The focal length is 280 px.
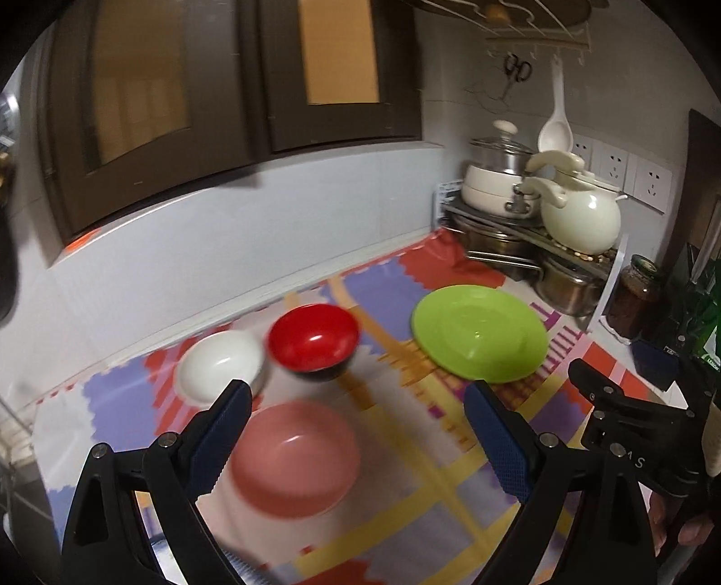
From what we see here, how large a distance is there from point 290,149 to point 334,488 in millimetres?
491

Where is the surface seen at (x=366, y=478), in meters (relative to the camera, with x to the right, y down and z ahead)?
(0.006, 0.192, 0.241)

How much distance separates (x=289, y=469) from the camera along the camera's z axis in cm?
24.3

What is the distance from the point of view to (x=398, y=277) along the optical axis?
55.0 centimetres

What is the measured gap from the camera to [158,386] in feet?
1.12

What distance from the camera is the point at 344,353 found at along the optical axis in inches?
14.23

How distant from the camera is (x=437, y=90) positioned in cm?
47.1

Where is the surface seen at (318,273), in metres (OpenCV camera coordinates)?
(-0.075, -0.035, 0.497)

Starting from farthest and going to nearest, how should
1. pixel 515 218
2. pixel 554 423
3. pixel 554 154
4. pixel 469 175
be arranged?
pixel 469 175 → pixel 515 218 → pixel 554 154 → pixel 554 423

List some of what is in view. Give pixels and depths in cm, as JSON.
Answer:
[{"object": "white bowl", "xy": [221, 371], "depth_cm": 35.2}, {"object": "red bowl", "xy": [313, 339], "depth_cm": 38.5}, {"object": "pink bowl", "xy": [296, 456], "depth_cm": 25.3}, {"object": "cream kettle", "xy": [580, 215], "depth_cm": 31.3}, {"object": "green plate", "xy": [478, 333], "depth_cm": 40.5}, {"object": "grey wall", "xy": [225, 260], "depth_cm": 39.1}]

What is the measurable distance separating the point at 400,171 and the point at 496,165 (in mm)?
189

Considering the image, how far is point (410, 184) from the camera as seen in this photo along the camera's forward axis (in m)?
0.53

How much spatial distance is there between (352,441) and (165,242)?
35.4 centimetres

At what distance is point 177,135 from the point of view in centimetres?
25.6

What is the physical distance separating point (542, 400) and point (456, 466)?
155 millimetres

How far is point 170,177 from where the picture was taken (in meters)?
0.28

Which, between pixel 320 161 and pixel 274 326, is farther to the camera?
pixel 320 161

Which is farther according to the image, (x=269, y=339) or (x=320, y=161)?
(x=320, y=161)
